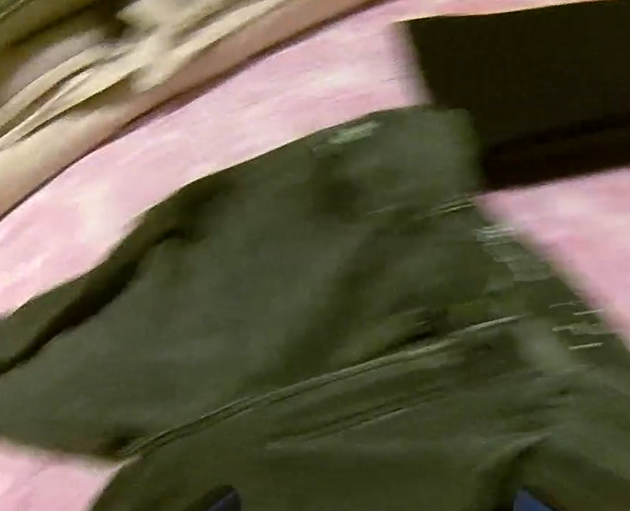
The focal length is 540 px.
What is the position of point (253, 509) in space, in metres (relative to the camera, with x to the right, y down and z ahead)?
(-0.038, 0.143, 0.280)

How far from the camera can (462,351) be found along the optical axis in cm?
30.0

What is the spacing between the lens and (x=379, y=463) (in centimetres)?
26.9

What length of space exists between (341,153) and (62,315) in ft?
0.946

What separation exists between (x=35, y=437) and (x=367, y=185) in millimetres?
342

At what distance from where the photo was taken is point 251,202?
45.1cm

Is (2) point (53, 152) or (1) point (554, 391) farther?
(2) point (53, 152)

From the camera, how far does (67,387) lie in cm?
40.4

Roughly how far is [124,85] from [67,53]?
99 mm

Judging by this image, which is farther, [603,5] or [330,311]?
[603,5]

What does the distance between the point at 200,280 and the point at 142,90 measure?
348mm

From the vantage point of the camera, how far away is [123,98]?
0.643m

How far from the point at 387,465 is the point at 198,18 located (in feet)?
1.936

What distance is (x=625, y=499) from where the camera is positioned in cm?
20.4

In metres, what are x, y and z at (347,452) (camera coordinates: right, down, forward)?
(0.017, 0.108, 0.280)

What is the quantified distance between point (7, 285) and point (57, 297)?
135 mm

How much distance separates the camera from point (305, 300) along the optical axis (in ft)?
1.178

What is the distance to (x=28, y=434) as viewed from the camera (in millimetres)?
396

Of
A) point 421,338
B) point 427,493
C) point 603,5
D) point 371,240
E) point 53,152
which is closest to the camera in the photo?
point 427,493

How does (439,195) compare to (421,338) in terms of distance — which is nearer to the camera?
(421,338)

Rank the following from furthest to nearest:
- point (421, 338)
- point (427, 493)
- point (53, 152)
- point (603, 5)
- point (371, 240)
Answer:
1. point (53, 152)
2. point (603, 5)
3. point (371, 240)
4. point (421, 338)
5. point (427, 493)

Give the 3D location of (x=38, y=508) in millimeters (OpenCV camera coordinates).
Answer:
(-234, 192, 360)

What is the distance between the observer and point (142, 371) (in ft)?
1.238
